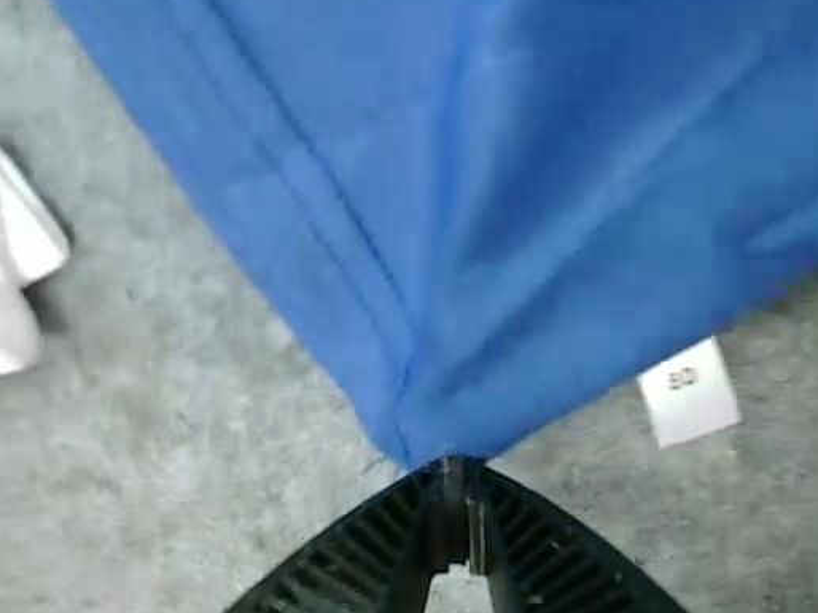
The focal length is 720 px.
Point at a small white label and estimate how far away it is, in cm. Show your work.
Location: (689, 392)
Endpoints: (647, 407), (730, 378)
Size in pixels = √((730 - 647)² + (407 - 378)²) = 88 px
True size ≈ 1.7 cm
Distance = focal length · true size / size in pixels = 720 · 1.7 / 88 = 13.9 cm
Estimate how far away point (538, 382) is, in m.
0.14
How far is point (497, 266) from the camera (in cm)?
13.5
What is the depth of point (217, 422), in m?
0.15
